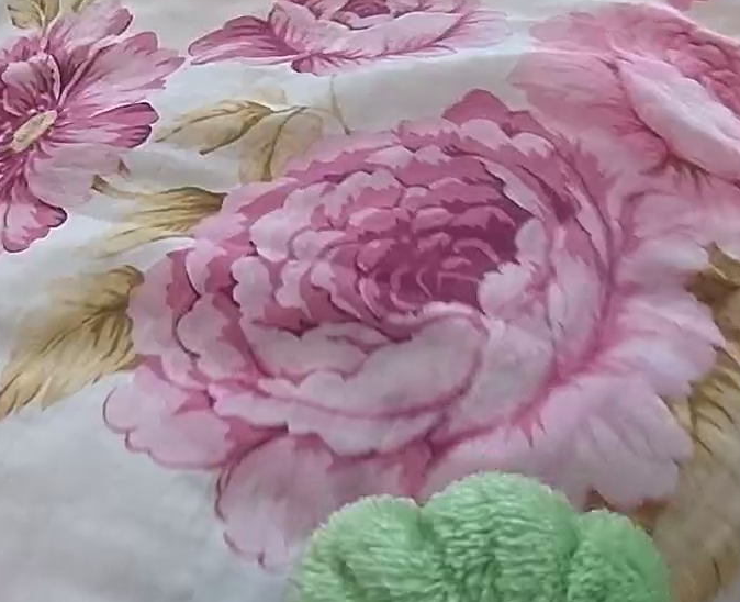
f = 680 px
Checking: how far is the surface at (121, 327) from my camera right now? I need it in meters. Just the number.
0.154
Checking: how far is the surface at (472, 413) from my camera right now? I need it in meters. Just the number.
0.139
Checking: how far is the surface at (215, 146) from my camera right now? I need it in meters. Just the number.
0.178
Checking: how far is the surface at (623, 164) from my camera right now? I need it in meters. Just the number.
0.169
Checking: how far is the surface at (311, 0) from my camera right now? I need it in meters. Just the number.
0.207
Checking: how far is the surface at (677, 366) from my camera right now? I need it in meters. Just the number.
0.141
